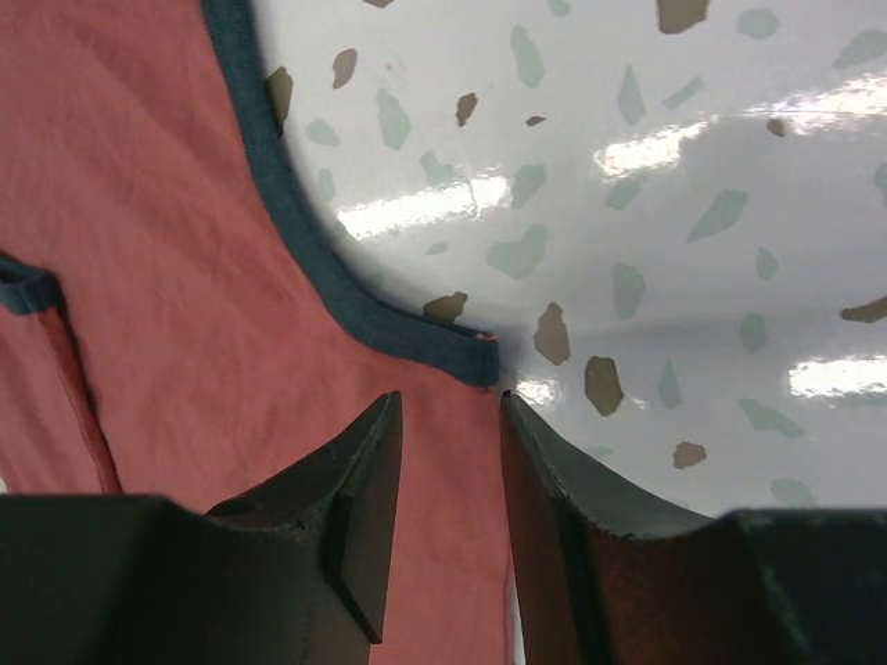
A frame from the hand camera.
The lateral shift required before the jaws line up with the red cloth seen at (216, 366) is 11.0 cm left.
To grasp the navy trim strap seen at (29, 290), the jaws have to slide left.
Depth-wise, along the approach, the navy trim strap seen at (29, 290) lies in front of the fingers by 11.3 cm.
